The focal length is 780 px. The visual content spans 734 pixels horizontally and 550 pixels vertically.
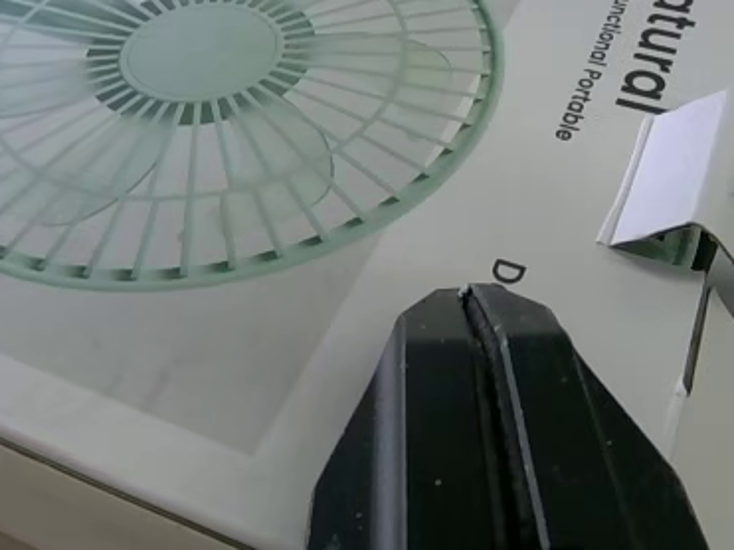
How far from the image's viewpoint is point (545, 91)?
132 millimetres

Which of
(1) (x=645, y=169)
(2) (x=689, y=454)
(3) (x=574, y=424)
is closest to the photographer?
(3) (x=574, y=424)

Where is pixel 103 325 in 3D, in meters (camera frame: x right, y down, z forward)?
(-0.035, 0.007, 0.109)

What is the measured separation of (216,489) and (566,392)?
0.044 meters

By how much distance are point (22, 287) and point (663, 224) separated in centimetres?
9.1

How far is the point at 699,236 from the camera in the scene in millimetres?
110

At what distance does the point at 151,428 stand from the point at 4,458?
0.023m

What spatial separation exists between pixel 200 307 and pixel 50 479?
2.9cm

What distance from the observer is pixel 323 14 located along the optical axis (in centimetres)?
14.9

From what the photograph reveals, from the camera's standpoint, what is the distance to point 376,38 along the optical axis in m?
0.145

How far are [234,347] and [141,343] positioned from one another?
0.013m

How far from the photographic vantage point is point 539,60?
0.138 m

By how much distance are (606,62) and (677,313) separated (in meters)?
0.055

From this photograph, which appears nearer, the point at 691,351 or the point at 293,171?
the point at 691,351

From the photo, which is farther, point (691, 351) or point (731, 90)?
point (731, 90)

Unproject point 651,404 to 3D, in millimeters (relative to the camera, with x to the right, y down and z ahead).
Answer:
(36, 16, 96)

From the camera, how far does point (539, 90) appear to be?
0.435ft

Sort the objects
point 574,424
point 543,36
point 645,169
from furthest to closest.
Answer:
point 543,36 > point 645,169 > point 574,424

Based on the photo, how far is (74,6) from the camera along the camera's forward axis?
0.153 m

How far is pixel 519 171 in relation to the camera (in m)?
0.121

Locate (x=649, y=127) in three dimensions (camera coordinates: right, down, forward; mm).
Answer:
(47, -25, 126)

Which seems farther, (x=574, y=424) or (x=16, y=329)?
(x=16, y=329)

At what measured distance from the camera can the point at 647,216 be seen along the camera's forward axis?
0.111 metres
